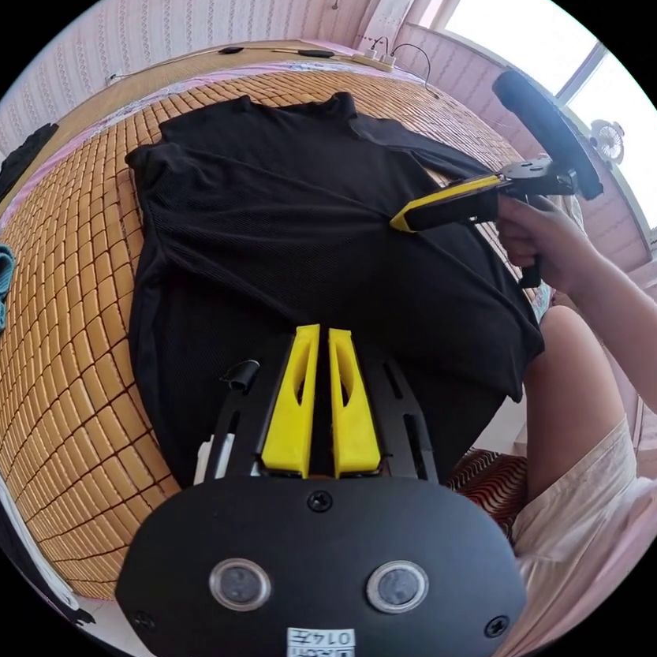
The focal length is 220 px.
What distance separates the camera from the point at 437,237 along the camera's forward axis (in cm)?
21.5

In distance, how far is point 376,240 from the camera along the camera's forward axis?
195mm

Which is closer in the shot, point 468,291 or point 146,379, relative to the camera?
point 146,379

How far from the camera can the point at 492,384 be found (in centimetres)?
18.0

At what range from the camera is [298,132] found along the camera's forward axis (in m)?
0.23

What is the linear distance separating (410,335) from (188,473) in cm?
20.2

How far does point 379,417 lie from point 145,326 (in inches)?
6.41

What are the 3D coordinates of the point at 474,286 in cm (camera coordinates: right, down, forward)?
(15.7, -4.5, 20.6)

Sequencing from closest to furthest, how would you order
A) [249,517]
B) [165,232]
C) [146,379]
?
[249,517], [146,379], [165,232]

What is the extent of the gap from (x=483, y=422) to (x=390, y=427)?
195 mm

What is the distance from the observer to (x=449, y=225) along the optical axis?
8.95 inches

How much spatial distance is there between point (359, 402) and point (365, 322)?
0.327 feet

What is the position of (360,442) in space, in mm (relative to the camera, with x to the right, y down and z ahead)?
(10, 37, 66)

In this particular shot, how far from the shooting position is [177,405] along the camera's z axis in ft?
0.43

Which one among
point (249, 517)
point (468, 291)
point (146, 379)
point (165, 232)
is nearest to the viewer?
point (249, 517)

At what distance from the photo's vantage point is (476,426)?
0.18 meters

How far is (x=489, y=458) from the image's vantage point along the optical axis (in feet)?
1.08

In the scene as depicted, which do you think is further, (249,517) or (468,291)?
(468,291)

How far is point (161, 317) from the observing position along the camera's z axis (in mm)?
139

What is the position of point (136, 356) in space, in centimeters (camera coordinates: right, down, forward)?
(-13.5, 2.0, 12.0)

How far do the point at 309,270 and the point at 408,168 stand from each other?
0.701ft

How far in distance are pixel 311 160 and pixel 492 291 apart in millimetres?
259

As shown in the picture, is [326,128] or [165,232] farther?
[326,128]
